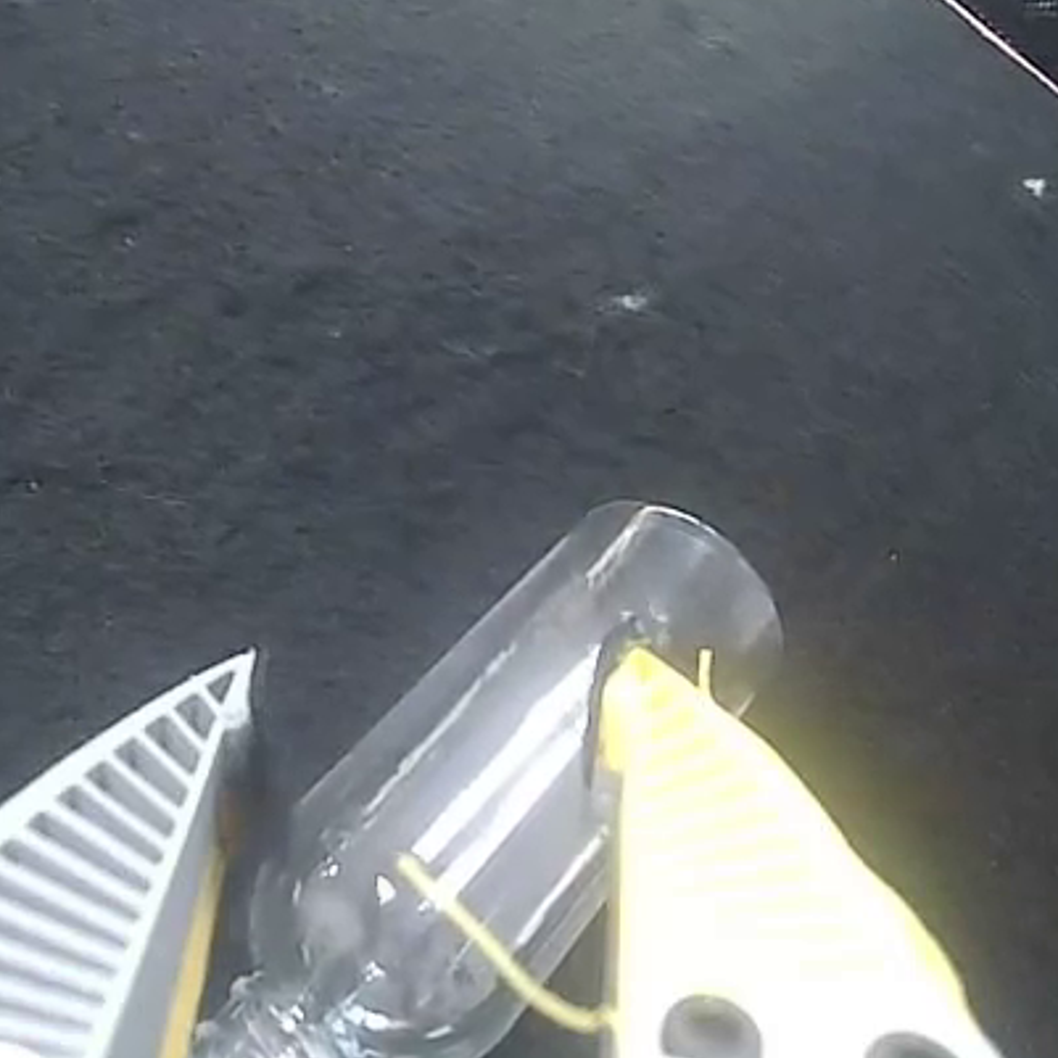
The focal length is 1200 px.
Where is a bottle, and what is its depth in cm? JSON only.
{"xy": [370, 988], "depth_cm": 15.3}
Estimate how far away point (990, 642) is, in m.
0.245
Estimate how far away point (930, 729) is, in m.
0.230
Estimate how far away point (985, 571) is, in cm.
25.5
